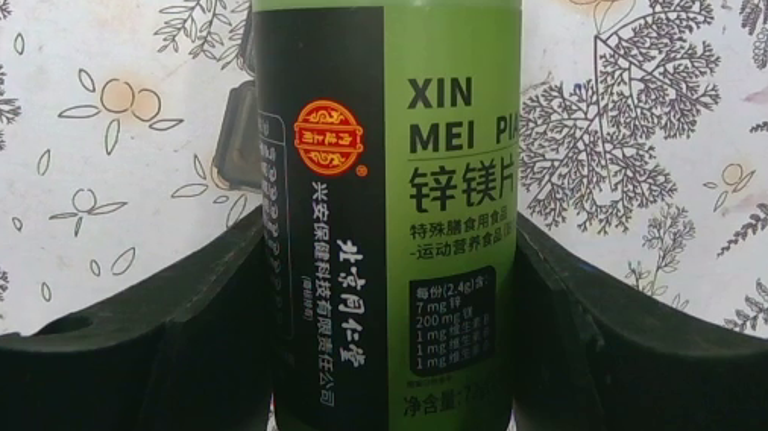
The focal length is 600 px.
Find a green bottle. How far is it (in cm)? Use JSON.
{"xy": [387, 3], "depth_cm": 8.7}
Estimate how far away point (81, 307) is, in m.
0.173
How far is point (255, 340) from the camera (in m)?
0.111
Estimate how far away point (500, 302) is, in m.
0.105
